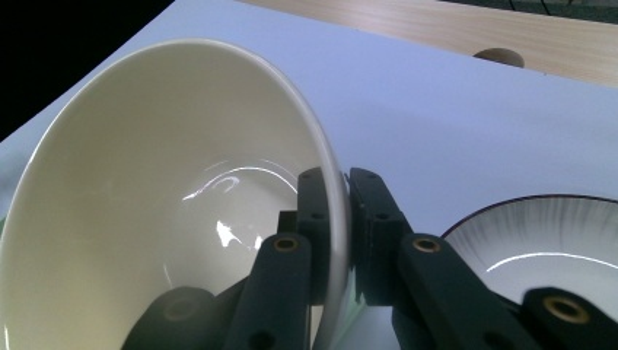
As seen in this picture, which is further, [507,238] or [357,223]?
[507,238]

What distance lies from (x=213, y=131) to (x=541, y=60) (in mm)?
327

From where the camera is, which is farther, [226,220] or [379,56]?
[379,56]

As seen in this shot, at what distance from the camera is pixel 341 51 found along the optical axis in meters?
0.356

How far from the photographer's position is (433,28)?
14.42 inches

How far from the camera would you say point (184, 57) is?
0.112 m

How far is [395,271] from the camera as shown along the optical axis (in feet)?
0.239

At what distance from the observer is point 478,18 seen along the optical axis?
1.167 feet

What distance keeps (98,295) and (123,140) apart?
0.068 meters

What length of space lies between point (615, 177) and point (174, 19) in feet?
1.940

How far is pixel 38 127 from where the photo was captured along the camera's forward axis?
0.456 meters

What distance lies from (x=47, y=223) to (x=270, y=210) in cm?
9.0

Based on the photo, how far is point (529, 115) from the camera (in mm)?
250

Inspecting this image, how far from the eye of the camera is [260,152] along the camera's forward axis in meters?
0.132

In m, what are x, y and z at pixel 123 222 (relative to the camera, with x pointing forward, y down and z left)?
(0.148, 0.023, 0.087)

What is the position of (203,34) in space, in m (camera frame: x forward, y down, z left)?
(0.471, -0.209, 0.157)

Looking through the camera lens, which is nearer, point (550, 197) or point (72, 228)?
point (72, 228)

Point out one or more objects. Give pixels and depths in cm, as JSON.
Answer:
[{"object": "bowl", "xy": [161, 190], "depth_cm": 15.0}, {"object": "plate", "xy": [553, 247], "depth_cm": 19.2}]
